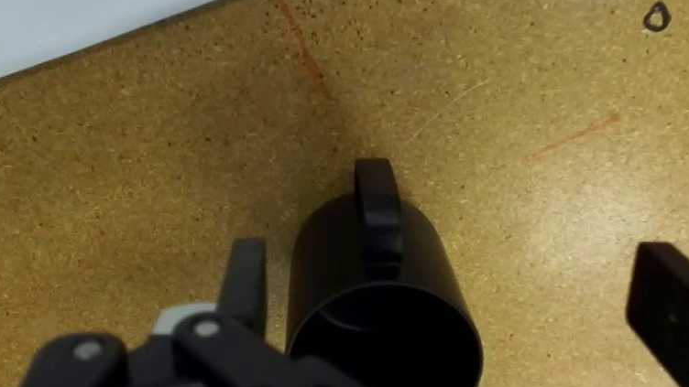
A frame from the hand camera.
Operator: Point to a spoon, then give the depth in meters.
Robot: spoon not found
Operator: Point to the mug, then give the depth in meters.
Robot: (328, 252), 0.29 m
